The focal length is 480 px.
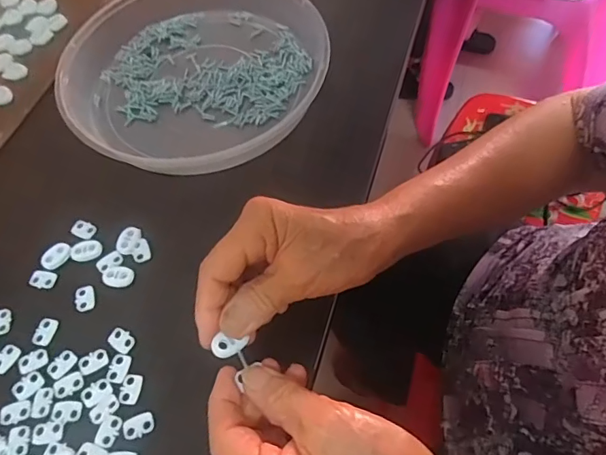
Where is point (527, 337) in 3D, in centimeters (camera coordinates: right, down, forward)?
(16.0, 7.8, 33.0)

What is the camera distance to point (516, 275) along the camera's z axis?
395mm

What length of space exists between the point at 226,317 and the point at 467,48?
1510 mm

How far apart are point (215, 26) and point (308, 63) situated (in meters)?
0.117

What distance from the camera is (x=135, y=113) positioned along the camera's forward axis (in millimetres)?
443

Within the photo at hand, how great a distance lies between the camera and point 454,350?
446 millimetres

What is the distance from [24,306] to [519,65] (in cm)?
148.1

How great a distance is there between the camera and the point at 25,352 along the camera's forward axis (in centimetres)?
33.8

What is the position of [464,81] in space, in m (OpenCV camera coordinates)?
(0.508, -0.458, 1.466)

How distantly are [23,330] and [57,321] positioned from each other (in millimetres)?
23

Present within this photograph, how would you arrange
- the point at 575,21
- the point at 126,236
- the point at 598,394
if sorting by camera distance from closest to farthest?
the point at 598,394 < the point at 126,236 < the point at 575,21

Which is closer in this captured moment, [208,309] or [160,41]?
[208,309]

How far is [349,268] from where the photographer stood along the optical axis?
260mm

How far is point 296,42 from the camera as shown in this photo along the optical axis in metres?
0.471

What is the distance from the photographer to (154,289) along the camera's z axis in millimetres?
356

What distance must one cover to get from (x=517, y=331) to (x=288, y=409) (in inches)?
7.50

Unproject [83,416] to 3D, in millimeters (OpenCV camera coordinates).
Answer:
(-140, 121, 312)

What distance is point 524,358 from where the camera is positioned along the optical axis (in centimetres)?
32.7

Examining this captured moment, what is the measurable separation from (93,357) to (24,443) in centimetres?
6.2

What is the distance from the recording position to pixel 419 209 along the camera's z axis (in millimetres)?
282

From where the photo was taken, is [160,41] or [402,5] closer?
[160,41]

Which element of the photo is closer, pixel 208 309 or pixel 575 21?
pixel 208 309

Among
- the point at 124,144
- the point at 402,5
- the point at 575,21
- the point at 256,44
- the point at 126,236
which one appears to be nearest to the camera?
the point at 126,236
